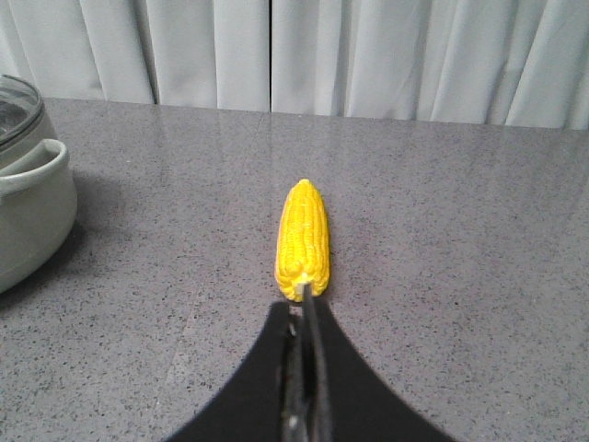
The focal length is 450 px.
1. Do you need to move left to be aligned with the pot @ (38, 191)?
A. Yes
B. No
A. Yes
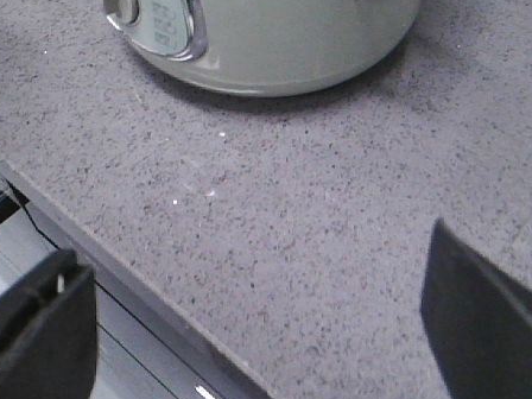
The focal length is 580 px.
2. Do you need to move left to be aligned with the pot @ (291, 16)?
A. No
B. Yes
A. No
